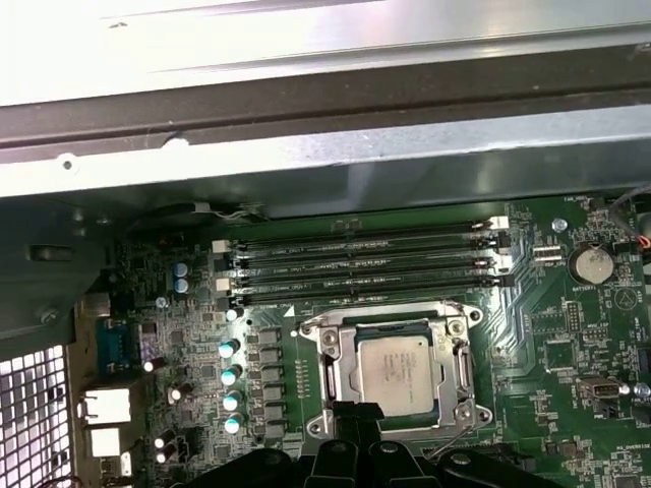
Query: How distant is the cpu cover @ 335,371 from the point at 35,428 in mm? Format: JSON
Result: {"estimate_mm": 140}
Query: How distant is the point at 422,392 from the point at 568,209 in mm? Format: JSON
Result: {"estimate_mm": 131}
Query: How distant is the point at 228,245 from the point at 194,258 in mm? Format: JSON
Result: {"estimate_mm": 29}
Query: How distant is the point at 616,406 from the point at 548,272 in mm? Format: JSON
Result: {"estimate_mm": 80}
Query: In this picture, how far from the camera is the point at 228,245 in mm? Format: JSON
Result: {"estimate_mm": 216}
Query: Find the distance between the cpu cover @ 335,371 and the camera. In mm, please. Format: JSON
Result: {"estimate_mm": 220}
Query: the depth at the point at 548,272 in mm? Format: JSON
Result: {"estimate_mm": 224}
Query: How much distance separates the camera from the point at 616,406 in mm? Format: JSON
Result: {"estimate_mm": 217}
